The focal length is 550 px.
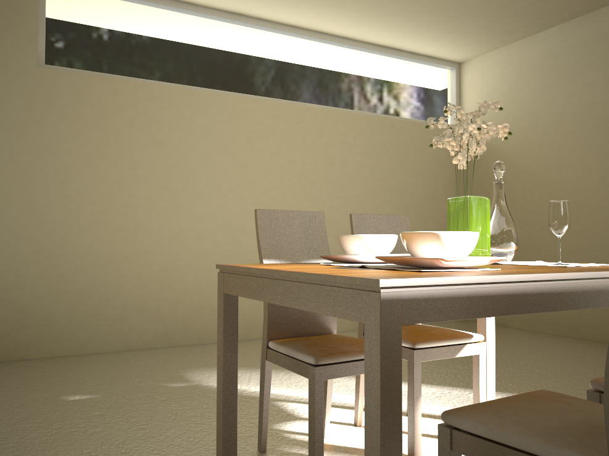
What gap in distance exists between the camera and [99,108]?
434 cm

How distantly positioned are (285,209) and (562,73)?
296cm

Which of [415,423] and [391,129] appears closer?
[415,423]

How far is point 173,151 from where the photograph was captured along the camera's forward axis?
4.63 meters

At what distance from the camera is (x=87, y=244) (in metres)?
4.27

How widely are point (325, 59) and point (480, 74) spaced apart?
6.13 feet

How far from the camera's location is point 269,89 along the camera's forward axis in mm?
5216

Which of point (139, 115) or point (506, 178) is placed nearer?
point (139, 115)

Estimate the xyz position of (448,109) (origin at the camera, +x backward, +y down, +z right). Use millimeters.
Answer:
(-2004, -434, 526)

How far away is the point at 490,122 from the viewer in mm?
2106

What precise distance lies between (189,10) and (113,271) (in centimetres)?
238

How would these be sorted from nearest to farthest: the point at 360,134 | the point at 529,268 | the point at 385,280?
the point at 385,280 < the point at 529,268 < the point at 360,134

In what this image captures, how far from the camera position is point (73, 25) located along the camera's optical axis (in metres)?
4.37

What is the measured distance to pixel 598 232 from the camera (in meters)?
4.91

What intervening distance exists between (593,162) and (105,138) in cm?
425

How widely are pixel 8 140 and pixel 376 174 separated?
11.0ft

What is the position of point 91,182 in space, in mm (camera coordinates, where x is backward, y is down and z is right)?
(-4300, -357, -1677)

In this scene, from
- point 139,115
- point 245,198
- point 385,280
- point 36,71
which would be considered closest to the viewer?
point 385,280

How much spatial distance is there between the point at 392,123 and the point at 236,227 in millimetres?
2094

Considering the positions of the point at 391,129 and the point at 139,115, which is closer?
the point at 139,115

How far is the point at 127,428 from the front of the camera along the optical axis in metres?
2.56

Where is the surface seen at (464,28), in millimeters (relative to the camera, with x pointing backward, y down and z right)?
(-5372, -1963, 1566)

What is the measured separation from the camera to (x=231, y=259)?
4.86m
